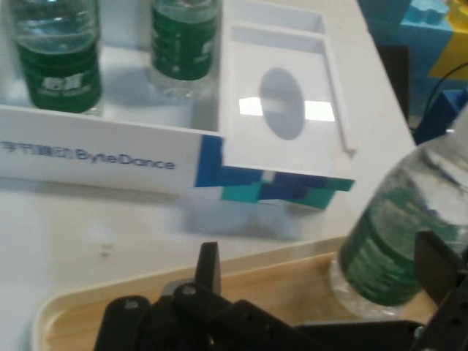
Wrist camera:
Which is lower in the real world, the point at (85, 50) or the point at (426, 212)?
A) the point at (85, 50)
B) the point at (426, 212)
A

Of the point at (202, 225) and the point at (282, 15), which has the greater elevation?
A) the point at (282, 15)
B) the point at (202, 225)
A

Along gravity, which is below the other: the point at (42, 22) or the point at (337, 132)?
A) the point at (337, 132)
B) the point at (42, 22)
A

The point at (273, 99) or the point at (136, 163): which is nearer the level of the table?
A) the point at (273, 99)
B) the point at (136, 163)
B

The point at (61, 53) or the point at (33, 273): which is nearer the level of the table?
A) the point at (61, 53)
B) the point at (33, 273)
B

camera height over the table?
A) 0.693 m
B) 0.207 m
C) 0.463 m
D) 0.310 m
D

